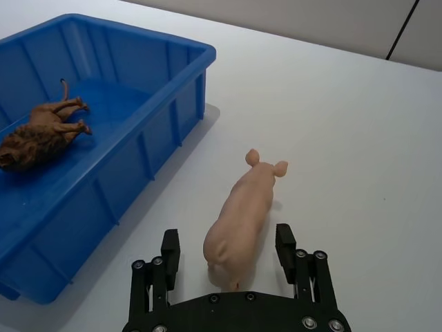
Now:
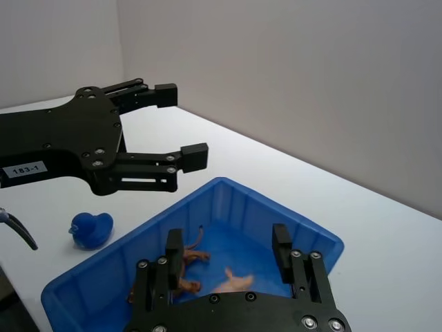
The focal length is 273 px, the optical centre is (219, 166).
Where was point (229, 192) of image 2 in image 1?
[85, 32]
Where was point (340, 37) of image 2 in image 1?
out of view
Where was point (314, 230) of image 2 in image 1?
[184, 44]
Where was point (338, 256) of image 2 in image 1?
[208, 59]
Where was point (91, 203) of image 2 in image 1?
out of view
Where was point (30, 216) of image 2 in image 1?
out of view
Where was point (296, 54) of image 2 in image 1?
out of view
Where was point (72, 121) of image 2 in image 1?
out of view
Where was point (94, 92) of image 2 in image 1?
out of view
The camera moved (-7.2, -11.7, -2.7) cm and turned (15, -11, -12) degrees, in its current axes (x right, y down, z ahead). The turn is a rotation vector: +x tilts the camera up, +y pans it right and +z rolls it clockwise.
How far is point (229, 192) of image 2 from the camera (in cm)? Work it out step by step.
Match in image 1: (85, 32)
Lens distortion: small
With the camera's turn undone = (85, 32) rotated by (-15, 11, 12) degrees = (173, 101)
Disparity in y = 101 - 192 = -91 px
Pixels from centre = 101 - 166 = -65 px
Depth = (focal length × move down - pixels from centre × move ahead) / disparity = (273 × (-11.7) - (-65) × (-2.7)) / (-91) = (-3194.1 - 175.5) / (-91) = -3369.6 / (-91) = 37.0 cm
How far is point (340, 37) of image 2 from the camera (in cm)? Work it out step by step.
Match in image 1: out of view, so can't triangulate
Depth ≈ 44.1 cm
